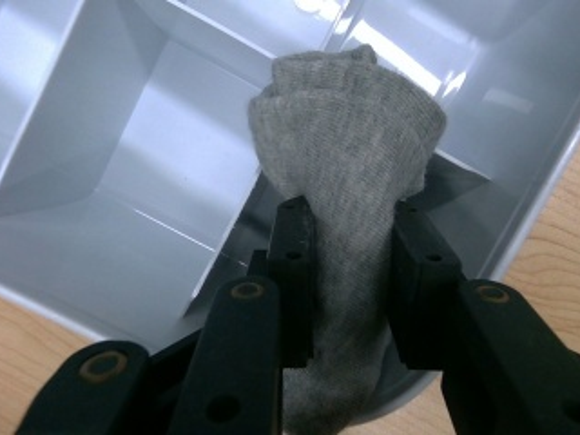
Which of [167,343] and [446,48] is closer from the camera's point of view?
[167,343]

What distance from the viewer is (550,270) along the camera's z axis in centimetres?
16.5

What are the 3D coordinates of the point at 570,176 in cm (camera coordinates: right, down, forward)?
(12.0, -1.7, 16.0)

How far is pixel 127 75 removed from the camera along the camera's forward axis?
0.144 m

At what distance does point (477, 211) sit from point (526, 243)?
0.077 meters

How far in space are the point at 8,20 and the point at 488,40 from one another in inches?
7.39

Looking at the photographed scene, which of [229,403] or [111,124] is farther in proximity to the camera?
[111,124]

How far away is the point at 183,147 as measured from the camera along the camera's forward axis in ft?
0.532

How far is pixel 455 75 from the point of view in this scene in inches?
6.10

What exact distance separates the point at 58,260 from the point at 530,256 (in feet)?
0.577

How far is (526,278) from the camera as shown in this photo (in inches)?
6.53

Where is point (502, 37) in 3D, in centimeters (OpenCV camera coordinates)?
(8.2, -6.9, 14.5)

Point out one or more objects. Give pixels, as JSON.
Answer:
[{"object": "rolled grey sock", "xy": [347, 144]}]

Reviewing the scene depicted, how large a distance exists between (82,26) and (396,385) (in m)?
0.122

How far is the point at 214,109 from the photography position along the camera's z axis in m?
0.160

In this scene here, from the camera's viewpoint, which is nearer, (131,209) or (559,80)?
(559,80)

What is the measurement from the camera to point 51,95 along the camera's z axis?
11.3 centimetres

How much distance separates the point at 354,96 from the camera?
82mm
